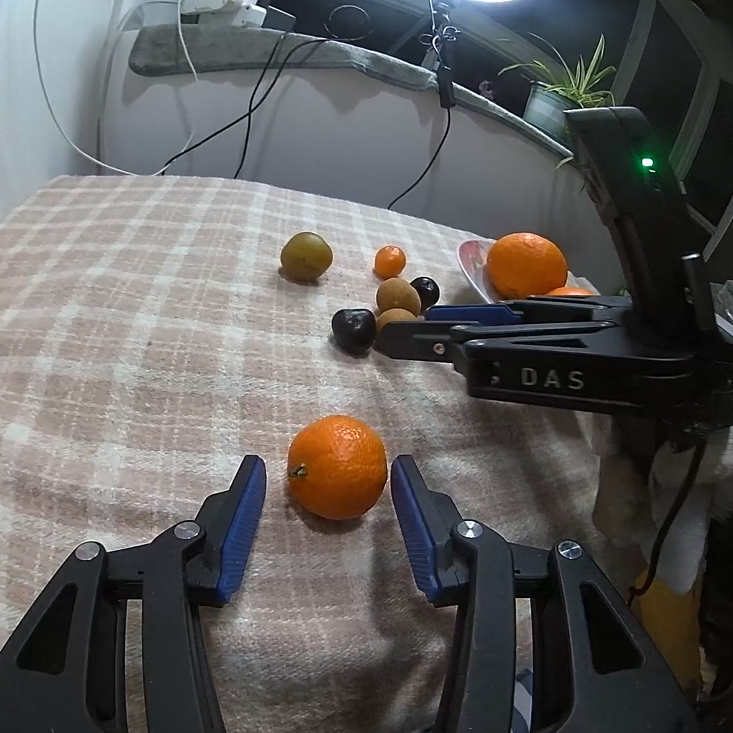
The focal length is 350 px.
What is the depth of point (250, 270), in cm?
21.8
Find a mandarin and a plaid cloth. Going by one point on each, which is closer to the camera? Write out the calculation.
Mandarin: at (338, 467), depth ≈ 10.5 cm
Plaid cloth: at (110, 349), depth ≈ 14.5 cm
Depths: 10.5 < 14.5
Closer: mandarin
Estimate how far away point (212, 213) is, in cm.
25.7
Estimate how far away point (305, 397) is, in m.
0.161
